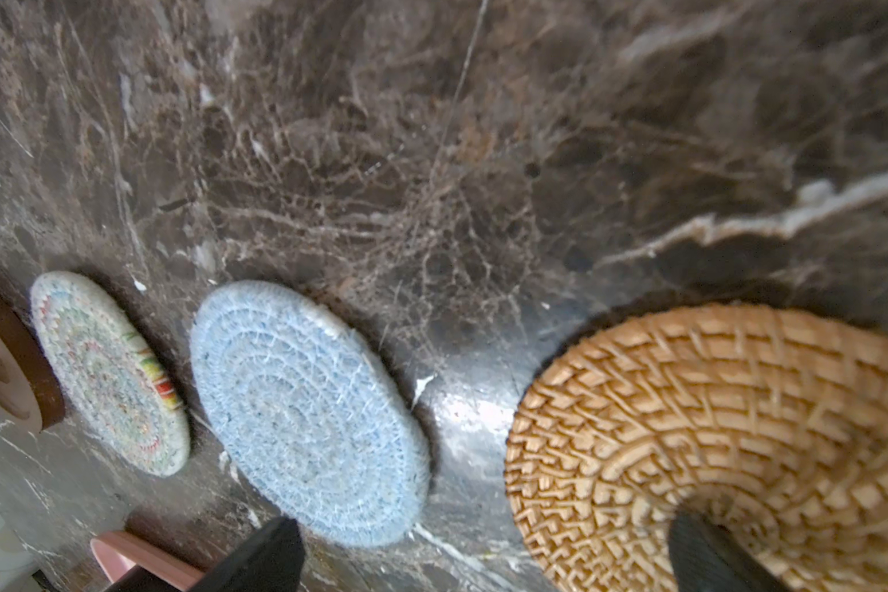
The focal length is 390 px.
- Is the right half of the image free of the part of the tan rattan coaster at (782,420)?
- no
- Were the photo reflected across its vertical midline, where would the tan rattan coaster at (782,420) end up, right or left?
- left
